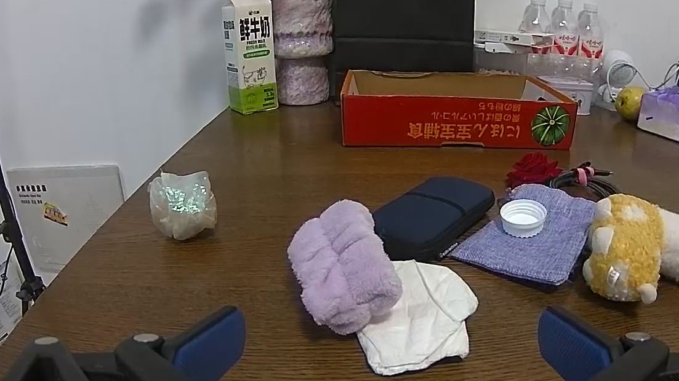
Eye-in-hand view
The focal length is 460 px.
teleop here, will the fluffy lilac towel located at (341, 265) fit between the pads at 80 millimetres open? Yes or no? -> yes
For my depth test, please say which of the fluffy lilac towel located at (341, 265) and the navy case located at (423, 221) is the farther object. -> the navy case
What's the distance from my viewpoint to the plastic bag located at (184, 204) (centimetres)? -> 35.4 centimetres
